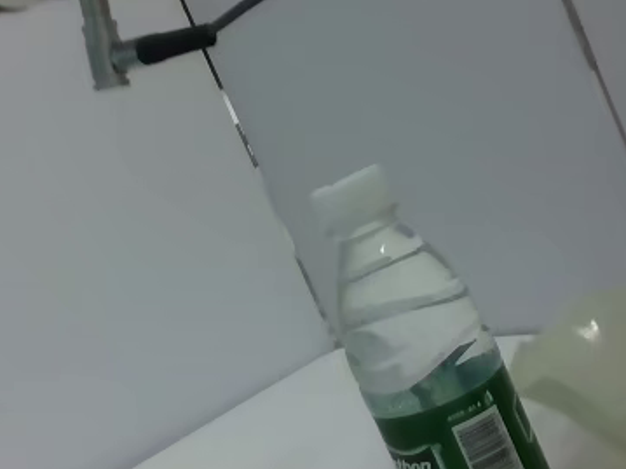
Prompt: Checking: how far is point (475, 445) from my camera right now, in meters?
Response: 0.418 m

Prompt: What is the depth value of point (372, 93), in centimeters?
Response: 78.7 cm

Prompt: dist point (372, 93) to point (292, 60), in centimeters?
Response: 9.4 cm

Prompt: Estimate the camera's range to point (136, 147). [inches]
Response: 35.7 in

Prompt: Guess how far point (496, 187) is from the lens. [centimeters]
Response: 72.6 cm

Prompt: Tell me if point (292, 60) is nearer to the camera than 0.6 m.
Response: No

